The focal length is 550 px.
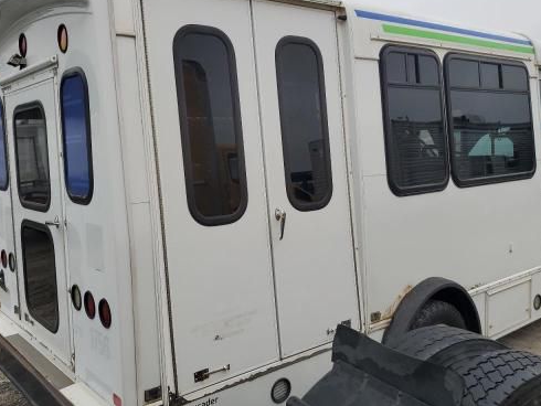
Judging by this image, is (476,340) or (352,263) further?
(352,263)

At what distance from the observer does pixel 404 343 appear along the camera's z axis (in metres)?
2.41

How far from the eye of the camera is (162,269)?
2600 millimetres

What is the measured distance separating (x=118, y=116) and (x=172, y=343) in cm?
107

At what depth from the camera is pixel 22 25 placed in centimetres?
331

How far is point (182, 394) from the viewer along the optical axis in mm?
2650

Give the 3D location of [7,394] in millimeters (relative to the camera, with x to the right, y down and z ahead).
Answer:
(-2076, 1512, 4525)

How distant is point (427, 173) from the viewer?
3748 mm

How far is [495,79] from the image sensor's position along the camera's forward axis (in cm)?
428

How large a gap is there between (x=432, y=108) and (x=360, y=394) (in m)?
2.38

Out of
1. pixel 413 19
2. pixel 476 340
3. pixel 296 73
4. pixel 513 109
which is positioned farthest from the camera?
pixel 513 109

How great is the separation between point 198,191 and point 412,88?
1.74 metres

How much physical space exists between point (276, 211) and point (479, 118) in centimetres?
209

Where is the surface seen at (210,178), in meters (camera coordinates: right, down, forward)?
(-0.30, -0.12, 2.77)

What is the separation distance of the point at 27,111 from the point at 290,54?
65.5 inches

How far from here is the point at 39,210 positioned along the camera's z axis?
137 inches

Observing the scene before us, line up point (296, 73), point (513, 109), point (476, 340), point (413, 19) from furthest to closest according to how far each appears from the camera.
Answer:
point (513, 109) → point (413, 19) → point (296, 73) → point (476, 340)

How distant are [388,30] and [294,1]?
73cm

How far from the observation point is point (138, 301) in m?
2.54

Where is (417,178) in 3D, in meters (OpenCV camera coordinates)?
(0.99, -0.17, 3.68)

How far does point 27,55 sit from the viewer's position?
130 inches

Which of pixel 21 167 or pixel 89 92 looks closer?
pixel 89 92

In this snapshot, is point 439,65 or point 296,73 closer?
point 296,73
